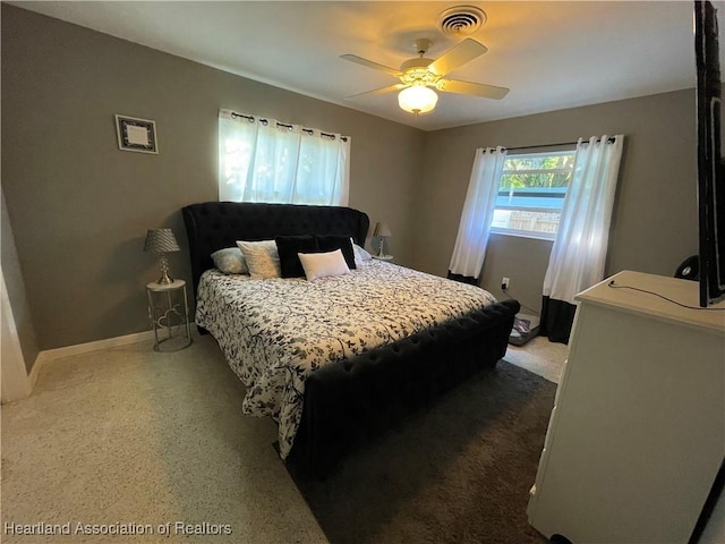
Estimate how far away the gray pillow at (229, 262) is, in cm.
274.2
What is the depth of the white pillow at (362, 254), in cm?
350.6
